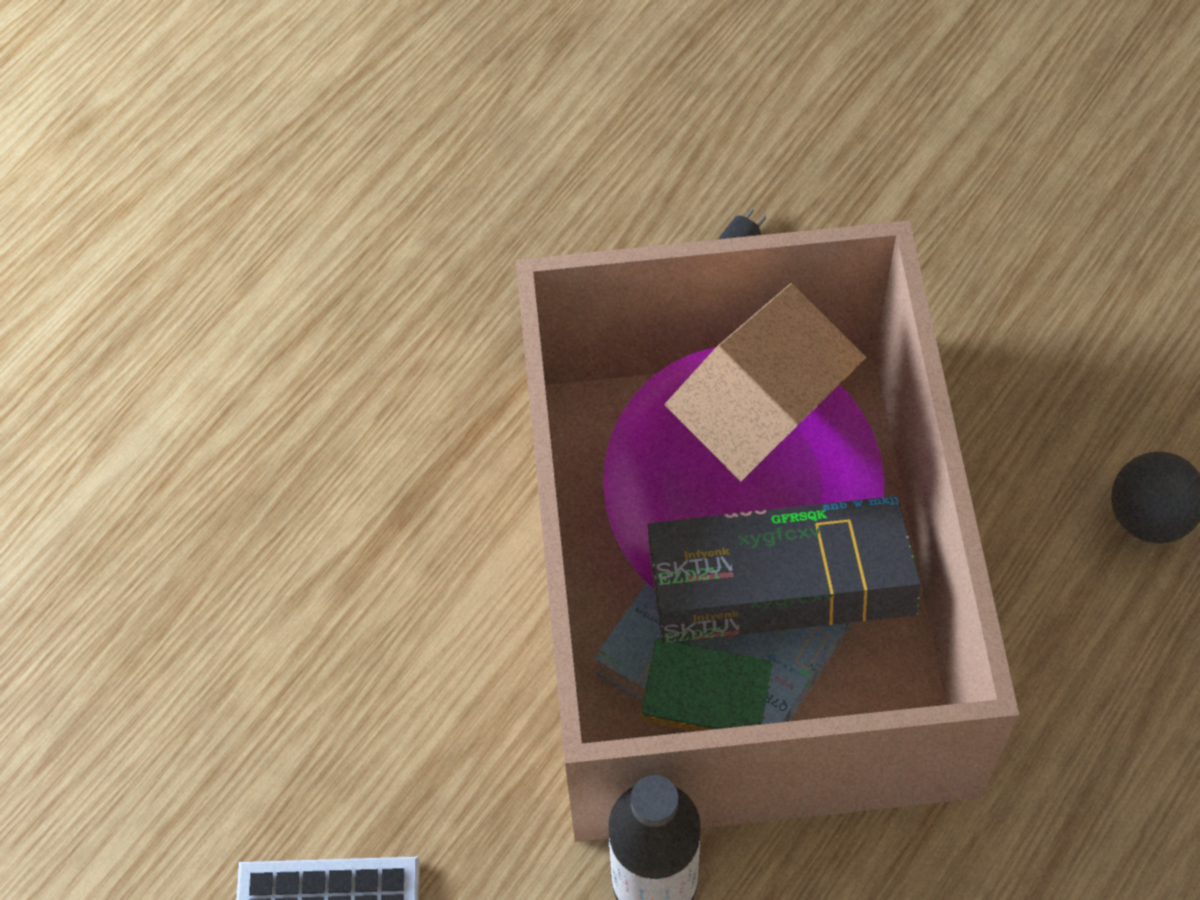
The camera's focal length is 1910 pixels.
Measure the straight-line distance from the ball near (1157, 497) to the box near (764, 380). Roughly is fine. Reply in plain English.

About 0.3 m, straight-line.

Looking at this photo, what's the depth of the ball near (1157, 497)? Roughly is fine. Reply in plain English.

Roughly 1.4 m.

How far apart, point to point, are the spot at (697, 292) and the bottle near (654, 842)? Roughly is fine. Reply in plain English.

About 0.5 m.

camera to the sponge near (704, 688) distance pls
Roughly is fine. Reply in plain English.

I'd say 1.4 m.

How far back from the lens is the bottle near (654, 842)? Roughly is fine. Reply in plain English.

Looks like 1.2 m.

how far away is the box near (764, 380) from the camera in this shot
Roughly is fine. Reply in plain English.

About 1.3 m.

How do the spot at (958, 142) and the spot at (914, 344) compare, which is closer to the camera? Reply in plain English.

The spot at (914, 344) is in front.

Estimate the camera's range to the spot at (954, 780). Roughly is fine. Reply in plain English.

Roughly 1.4 m from the viewpoint.

